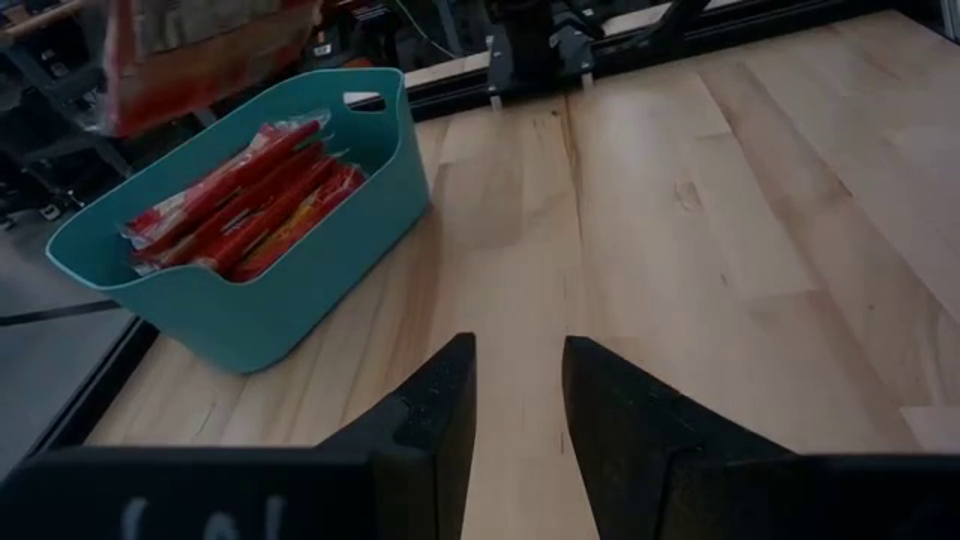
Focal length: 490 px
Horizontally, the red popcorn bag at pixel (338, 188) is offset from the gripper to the left.
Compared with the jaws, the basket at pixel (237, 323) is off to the left.
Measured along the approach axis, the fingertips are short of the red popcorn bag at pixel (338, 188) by 288mm.
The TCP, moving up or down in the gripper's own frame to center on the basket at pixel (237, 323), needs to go 87mm down.
